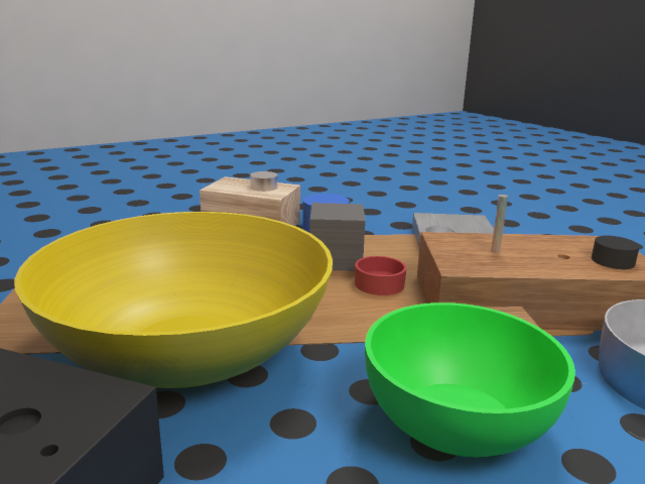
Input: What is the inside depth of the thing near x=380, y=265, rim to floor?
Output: 1.3 cm.
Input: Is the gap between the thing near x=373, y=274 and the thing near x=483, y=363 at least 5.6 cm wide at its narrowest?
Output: Yes.
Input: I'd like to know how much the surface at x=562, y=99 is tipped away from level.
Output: 90 deg.
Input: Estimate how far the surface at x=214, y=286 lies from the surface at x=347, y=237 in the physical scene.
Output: 12.8 cm.
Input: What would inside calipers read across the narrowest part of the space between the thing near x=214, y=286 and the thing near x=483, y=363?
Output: 3.5 cm.
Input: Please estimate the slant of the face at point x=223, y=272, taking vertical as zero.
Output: 44 deg.
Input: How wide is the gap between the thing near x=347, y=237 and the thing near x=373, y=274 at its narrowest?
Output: 0.8 cm.
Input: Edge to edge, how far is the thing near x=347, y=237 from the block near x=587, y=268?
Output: 4.8 cm.
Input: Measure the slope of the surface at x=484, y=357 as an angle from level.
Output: 57 deg.
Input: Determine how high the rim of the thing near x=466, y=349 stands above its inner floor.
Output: 4.4 cm.
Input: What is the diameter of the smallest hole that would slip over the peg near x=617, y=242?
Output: 3.1 cm.
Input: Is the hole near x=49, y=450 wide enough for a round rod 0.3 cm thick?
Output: Yes.
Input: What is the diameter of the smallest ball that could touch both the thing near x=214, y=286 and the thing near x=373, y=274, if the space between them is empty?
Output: 7.2 cm.
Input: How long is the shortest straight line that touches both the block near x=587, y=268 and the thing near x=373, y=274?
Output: 1.3 cm.
